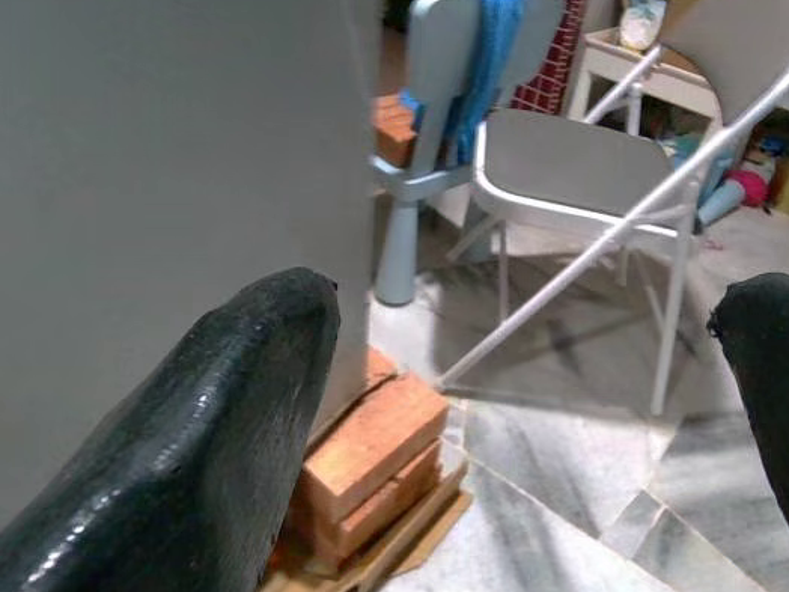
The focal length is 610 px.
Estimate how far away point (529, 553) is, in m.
0.907
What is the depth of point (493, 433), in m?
1.071
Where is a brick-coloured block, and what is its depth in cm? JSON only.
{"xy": [396, 418], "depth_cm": 83.2}
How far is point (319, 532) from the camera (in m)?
0.807
